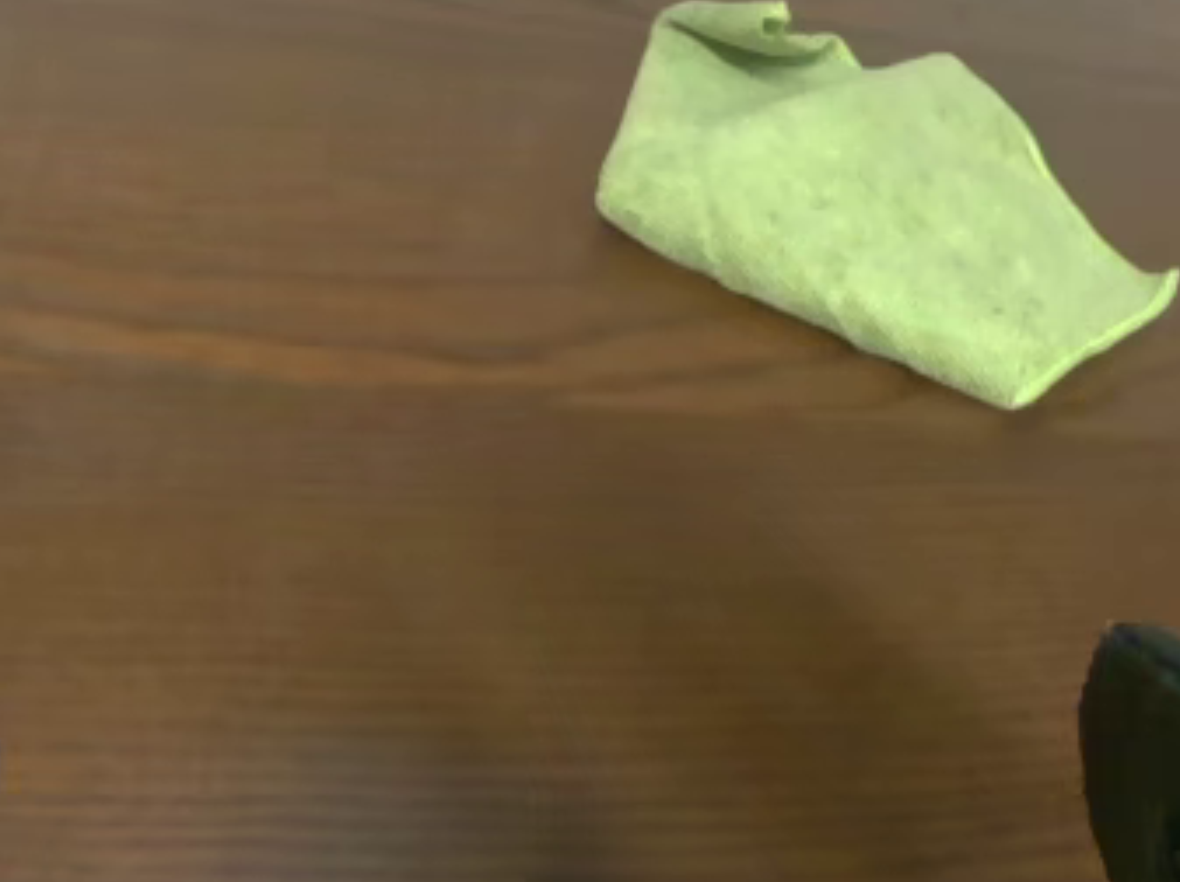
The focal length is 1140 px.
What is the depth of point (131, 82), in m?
0.43
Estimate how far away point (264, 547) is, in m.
0.28
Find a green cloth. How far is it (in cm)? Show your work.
Position in the image: (842, 183)
Opposite edges: (637, 79), (1153, 315)
Size in the image = sqrt((1153 - 637)^2 + (315 - 79)^2) = 567 px
Physical size ≈ 20.5 cm
Distance from the camera = focal length * physical size / size in the image = 1140 * 20.5 / 567 = 41.2 cm
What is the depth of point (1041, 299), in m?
0.37
